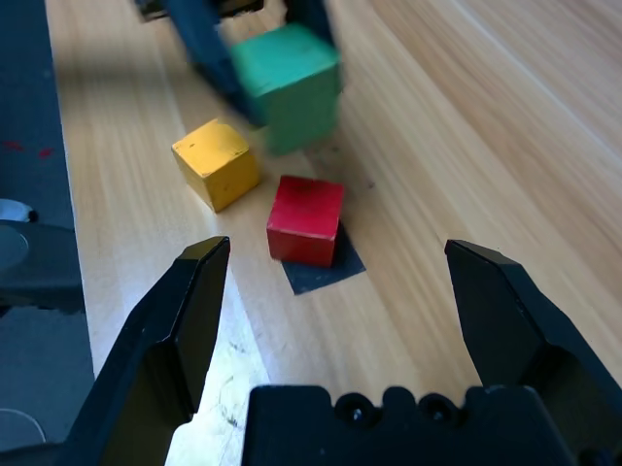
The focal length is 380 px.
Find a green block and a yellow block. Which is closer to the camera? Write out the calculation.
Green block: at (288, 70), depth ≈ 17.6 cm
Yellow block: at (215, 159), depth ≈ 24.1 cm
Depths: 17.6 < 24.1
Closer to the camera: green block
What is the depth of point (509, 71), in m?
0.34
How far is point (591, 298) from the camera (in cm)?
23.0
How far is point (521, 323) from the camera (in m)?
0.09
